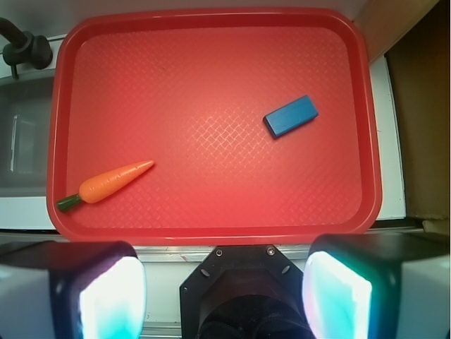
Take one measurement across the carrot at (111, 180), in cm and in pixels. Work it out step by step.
Physical size: about 13.4 cm
Edge pixels: (57, 208), (152, 161)
Apparent size = sqrt((152 - 57)^2 + (208 - 161)^2) = 106 px
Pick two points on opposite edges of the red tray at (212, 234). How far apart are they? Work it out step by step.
Physical size: about 41.3 cm
Edge pixels: (50, 129), (375, 125)
Apparent size = sqrt((375 - 50)^2 + (129 - 125)^2) = 325 px
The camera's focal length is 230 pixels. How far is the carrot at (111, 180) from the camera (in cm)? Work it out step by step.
Depth = focal length * physical size / apparent size = 230 * 13.4 / 106 = 29.1 cm
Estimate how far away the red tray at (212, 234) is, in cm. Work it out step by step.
Depth = focal length * physical size / apparent size = 230 * 41.3 / 325 = 29.2 cm
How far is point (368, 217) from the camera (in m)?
0.275
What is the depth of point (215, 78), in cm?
30.4
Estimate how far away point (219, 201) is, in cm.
29.1
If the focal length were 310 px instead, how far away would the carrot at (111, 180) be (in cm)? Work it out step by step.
Depth = focal length * physical size / apparent size = 310 * 13.4 / 106 = 39.2 cm
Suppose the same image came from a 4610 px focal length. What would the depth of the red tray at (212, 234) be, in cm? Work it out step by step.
Depth = focal length * physical size / apparent size = 4610 * 41.3 / 325 = 585.8 cm
